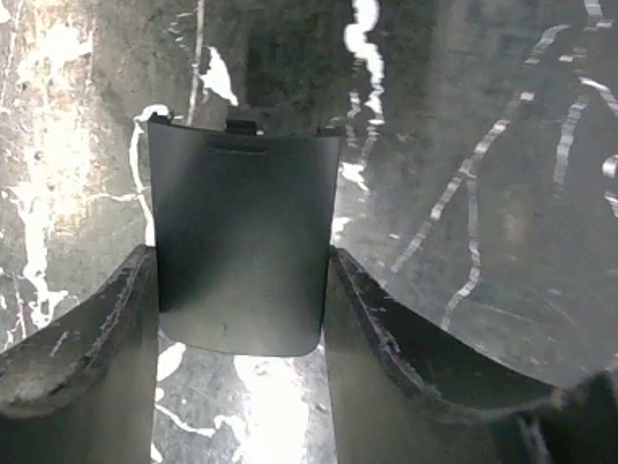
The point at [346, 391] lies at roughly 11 centimeters from the camera.
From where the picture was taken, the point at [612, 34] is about 16 centimeters away.
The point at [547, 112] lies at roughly 17 centimeters from the camera.
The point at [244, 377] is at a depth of 21 centimeters.
